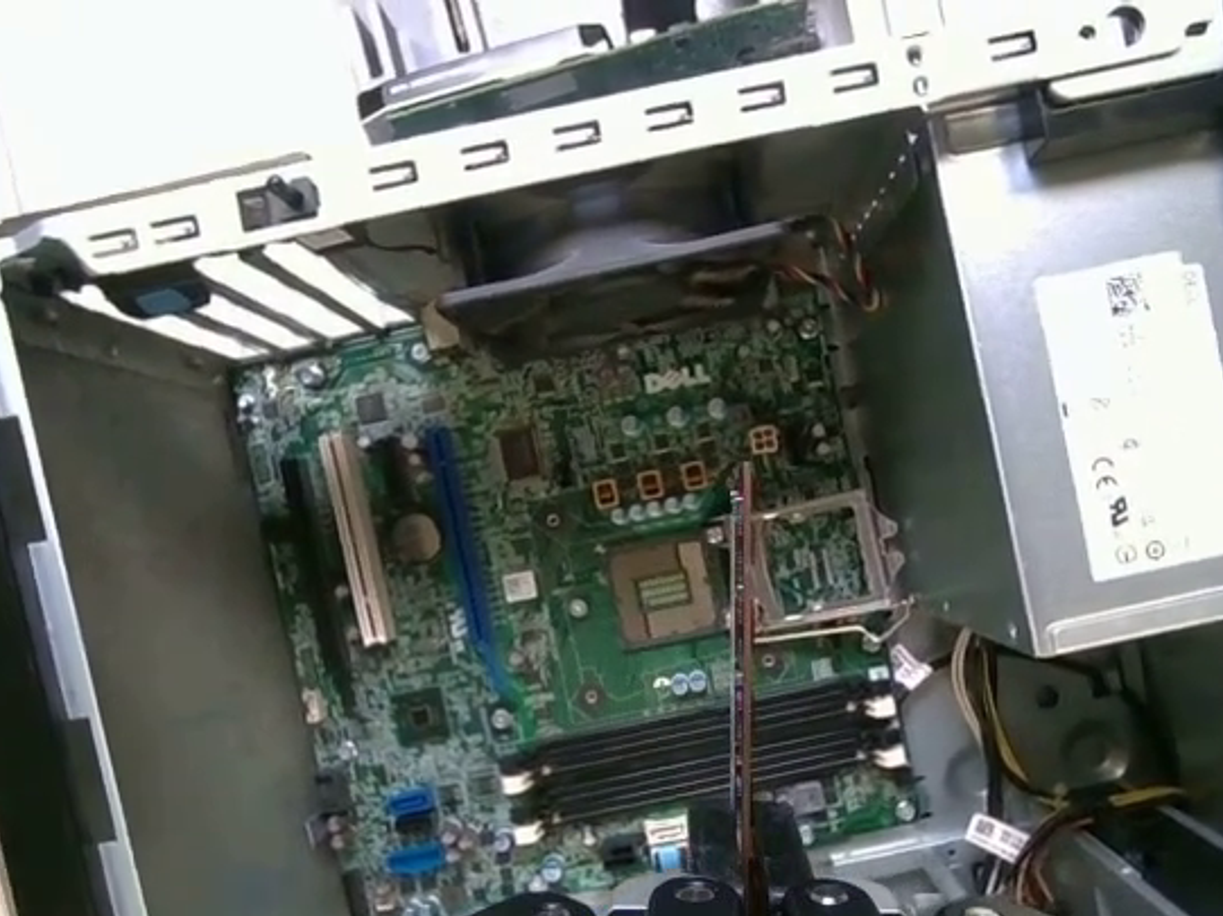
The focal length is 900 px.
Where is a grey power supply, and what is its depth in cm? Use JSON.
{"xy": [1108, 433], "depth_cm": 22.5}
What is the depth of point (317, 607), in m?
0.370
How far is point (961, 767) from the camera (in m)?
0.383
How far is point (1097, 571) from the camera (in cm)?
22.7
